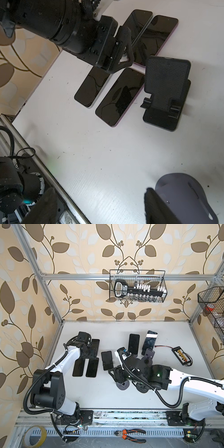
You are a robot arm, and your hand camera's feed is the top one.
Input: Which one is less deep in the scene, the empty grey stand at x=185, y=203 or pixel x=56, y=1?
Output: Pretty sure it's pixel x=56, y=1.
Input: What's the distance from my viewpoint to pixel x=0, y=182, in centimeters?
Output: Looks like 25.1 cm.
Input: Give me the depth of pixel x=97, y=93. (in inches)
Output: It's 16.2 in away.
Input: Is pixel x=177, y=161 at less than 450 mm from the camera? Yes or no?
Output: Yes
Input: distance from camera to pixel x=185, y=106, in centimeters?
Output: Estimated at 33.3 cm.
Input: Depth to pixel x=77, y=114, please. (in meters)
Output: That's 0.416 m.
